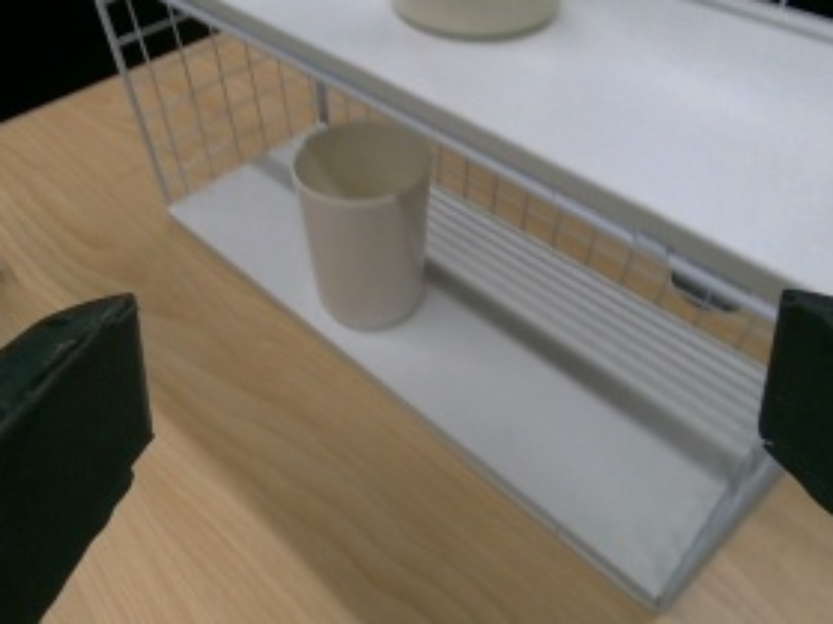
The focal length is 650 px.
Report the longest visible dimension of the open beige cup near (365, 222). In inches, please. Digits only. 4.7
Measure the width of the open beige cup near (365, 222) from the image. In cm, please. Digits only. 6.5
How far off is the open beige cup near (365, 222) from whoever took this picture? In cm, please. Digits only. 31.8
